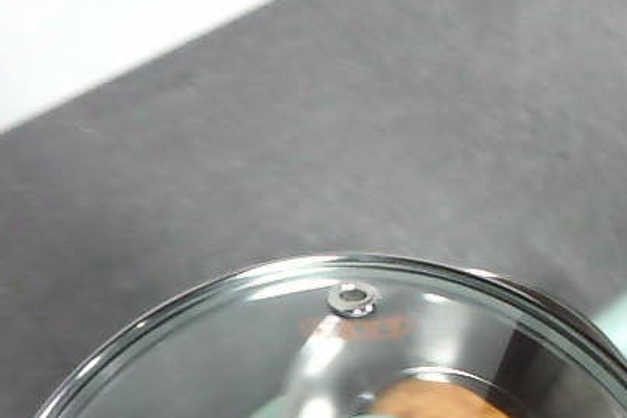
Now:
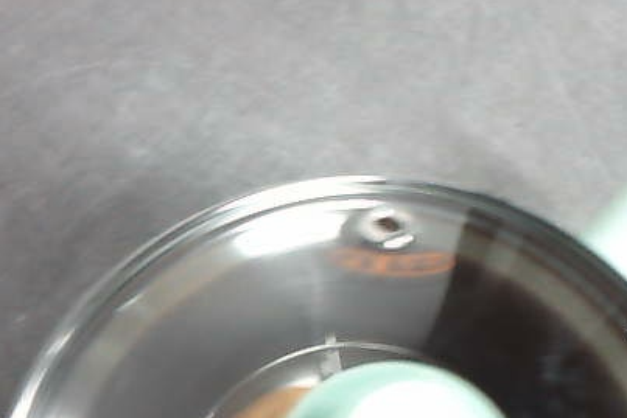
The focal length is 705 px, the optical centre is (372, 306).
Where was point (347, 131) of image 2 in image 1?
[454, 240]
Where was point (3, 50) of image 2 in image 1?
[234, 162]
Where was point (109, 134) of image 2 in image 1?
[297, 224]
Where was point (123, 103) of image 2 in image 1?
[307, 205]
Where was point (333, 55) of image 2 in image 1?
[449, 188]
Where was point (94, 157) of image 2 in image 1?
[285, 238]
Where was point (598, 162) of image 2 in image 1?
out of view
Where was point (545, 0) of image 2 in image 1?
[603, 165]
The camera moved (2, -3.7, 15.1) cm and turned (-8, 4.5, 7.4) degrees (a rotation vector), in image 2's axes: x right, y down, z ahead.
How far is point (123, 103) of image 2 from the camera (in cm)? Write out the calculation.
In image 1: (307, 205)
Lens distortion: small
Without the rotation = (307, 205) rotated by (8, -4.5, -7.4) degrees = (228, 114)
Disparity in x = 228 - 123 = 105 px
Pixels from centre = 228 - 372 = -144 px
Depth = (focal length · move right - pixels from centre · move ahead) / disparity = (705 · 2 - (-144) · 15.1) / 105 = (1410 - (-2174.4)) / 105 = 3584.4 / 105 = 34.1 cm
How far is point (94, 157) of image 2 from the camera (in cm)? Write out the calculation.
In image 1: (285, 238)
Lens distortion: small
Without the rotation = (285, 238) rotated by (8, -4.5, -7.4) degrees = (211, 151)
Disparity in x = 211 - 94 = 117 px
Pixels from centre = 211 - 372 = -161 px
Depth = (focal length · move right - pixels from centre · move ahead) / disparity = (705 · 2 - (-161) · 15.1) / 117 = (1410 - (-2431.1)) / 117 = 3841.1 / 117 = 32.8 cm
